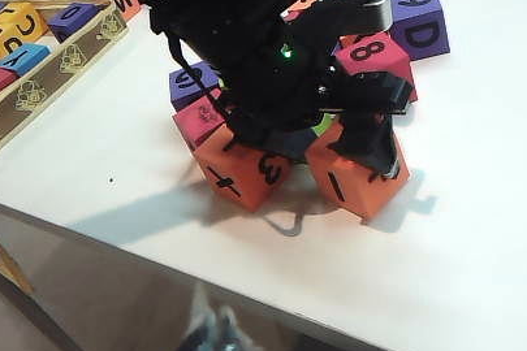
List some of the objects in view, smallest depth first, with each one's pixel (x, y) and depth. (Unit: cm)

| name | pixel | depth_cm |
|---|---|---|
| purple block | [184, 89] | 56.8 |
| purple block | [76, 16] | 78.9 |

